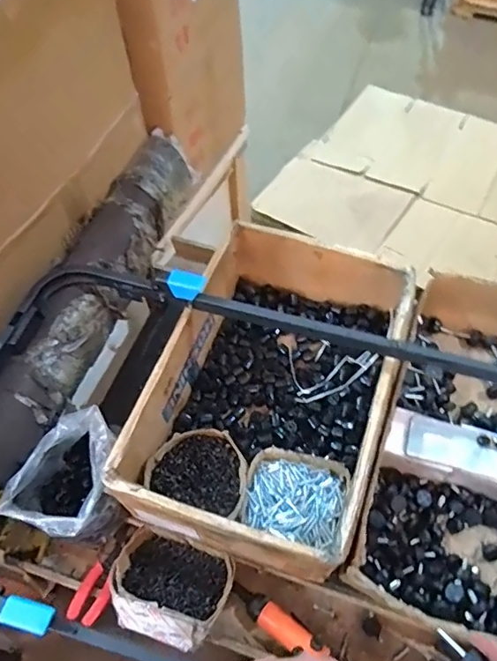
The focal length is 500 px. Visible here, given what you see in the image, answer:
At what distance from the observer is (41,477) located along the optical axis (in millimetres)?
816

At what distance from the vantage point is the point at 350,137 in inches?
85.60

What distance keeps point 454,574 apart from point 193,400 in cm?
51.3

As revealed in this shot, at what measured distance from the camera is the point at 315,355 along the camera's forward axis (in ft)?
3.091

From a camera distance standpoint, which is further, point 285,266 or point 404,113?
point 404,113

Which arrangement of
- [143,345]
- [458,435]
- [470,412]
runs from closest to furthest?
[458,435] → [470,412] → [143,345]

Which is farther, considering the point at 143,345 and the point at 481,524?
the point at 143,345

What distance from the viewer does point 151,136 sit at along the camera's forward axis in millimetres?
1027

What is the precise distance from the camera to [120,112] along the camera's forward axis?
938 mm

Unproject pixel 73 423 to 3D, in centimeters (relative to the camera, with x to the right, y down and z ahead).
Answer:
(-26.1, 14.1, 75.8)

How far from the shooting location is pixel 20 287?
2.726 feet

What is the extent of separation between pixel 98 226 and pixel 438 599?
0.826m

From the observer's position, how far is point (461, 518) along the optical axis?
2.524 ft

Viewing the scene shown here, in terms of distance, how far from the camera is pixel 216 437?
2.649 feet

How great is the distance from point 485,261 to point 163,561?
1.568m

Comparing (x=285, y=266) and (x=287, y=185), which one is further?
(x=287, y=185)

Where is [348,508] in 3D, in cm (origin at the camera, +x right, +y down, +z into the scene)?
(13.3, 23.8, 64.4)

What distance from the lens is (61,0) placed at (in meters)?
0.736

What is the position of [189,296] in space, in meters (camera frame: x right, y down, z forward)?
(-0.089, -0.049, 0.779)

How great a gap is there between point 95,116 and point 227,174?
0.560m

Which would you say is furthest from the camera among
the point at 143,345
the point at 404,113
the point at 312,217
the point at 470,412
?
the point at 404,113

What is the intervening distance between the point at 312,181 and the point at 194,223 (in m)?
0.872

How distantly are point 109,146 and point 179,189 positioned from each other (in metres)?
0.187
